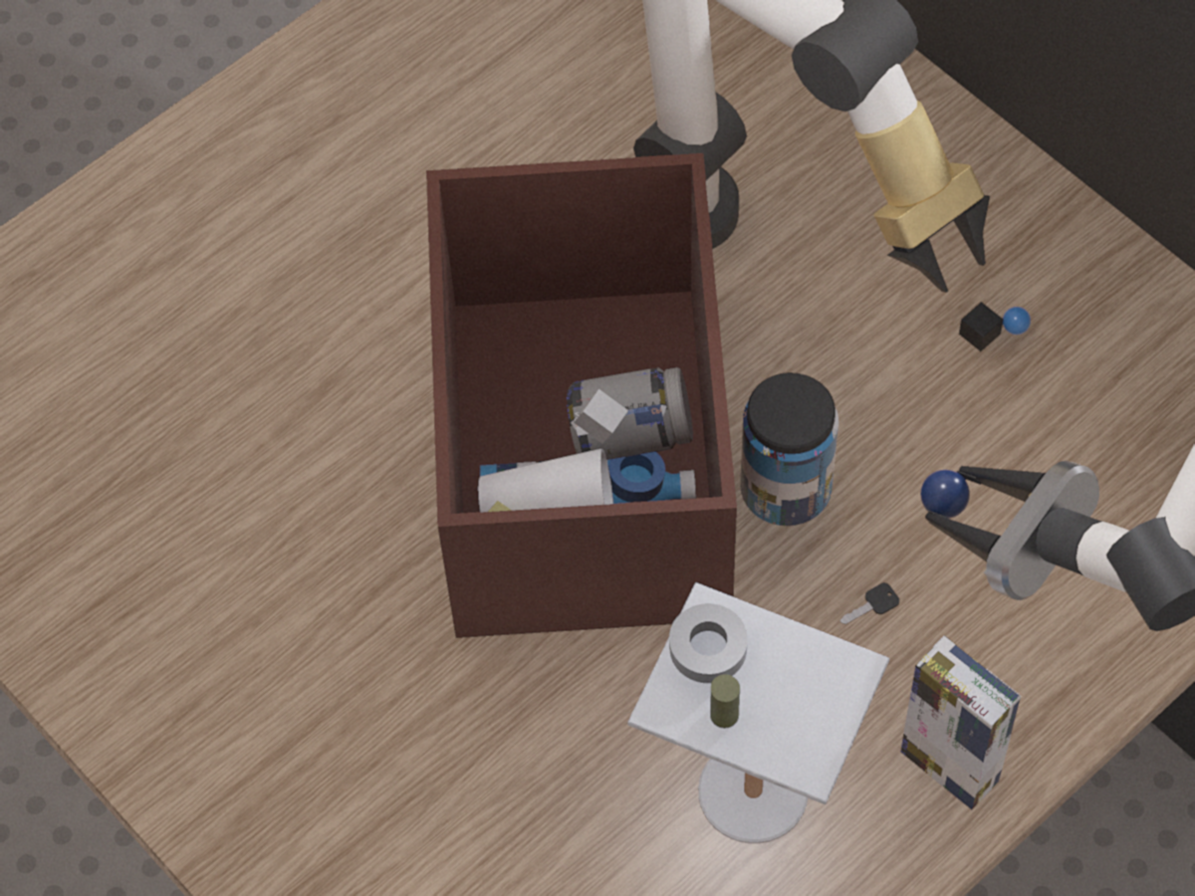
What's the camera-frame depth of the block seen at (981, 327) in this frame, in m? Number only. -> 2.66
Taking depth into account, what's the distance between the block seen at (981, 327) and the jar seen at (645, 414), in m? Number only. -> 0.39
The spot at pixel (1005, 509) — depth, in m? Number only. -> 2.59
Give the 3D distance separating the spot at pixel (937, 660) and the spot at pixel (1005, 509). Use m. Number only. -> 0.32
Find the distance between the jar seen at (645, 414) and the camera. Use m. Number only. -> 2.47
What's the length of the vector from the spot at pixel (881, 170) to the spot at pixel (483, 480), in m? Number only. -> 0.46
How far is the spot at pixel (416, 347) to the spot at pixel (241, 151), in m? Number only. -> 0.31
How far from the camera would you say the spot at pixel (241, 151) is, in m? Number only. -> 2.83
